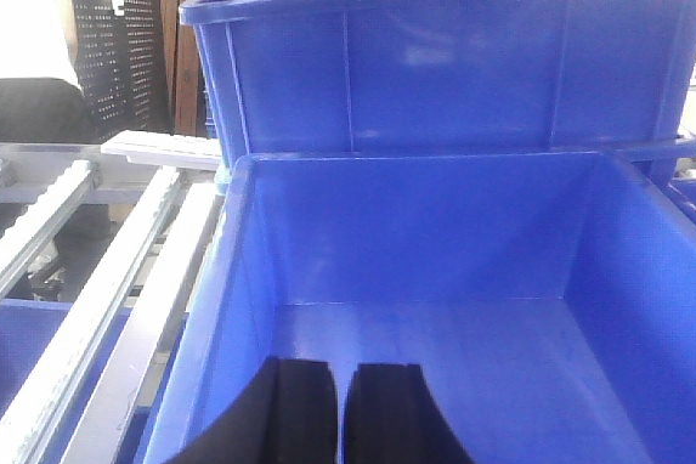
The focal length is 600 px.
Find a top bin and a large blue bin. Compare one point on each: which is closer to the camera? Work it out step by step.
Top bin: at (310, 75), depth: about 53.5 cm
Large blue bin: at (555, 298), depth: about 62.8 cm
Compare the depths: 53.5 < 62.8
Answer: top bin
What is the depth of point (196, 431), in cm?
29.7
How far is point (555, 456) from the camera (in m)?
0.472
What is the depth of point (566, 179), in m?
0.562
